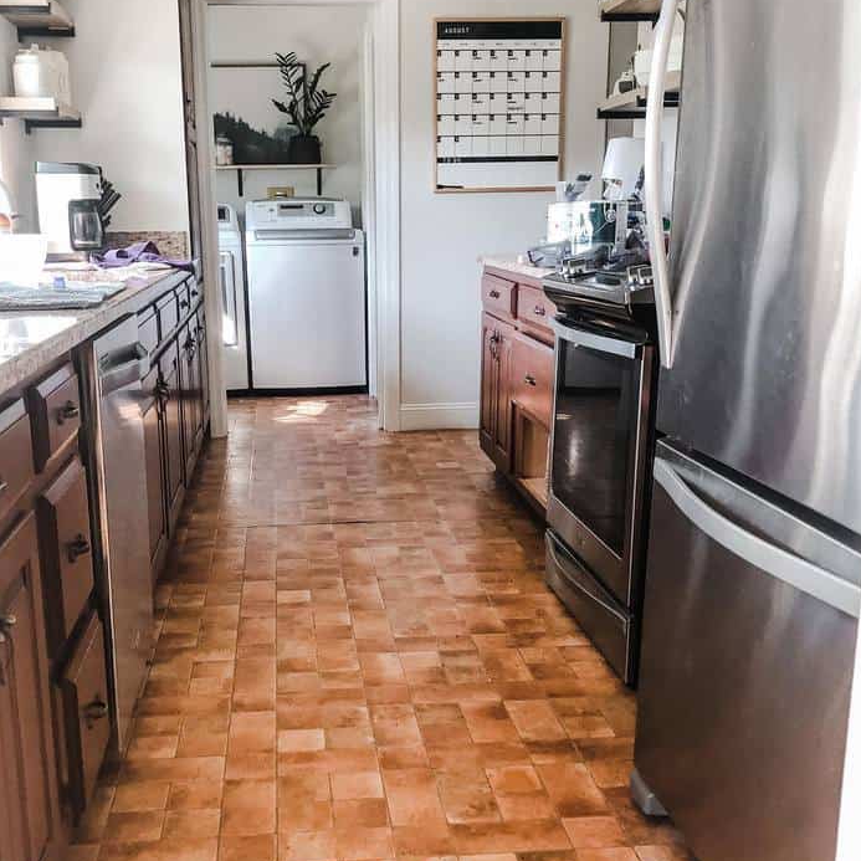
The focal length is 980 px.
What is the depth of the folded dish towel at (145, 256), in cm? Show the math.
Edge pixels: (94, 258), (194, 263)
Real size ≈ 35.7 cm
Size in pixels = √((194 - 94)² + (263 - 258)²) = 100 px
Depth = focal length × real size / size in pixels = 980 × 35.7 / 100 = 349.9 cm
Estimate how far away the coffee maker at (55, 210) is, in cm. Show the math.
Edge pixels: (68, 163), (68, 258)
Real size ≈ 34.1 cm
Size in pixels = 258 - 163 = 95 px
Depth = focal length × real size / size in pixels = 980 × 34.1 / 95 = 351.8 cm
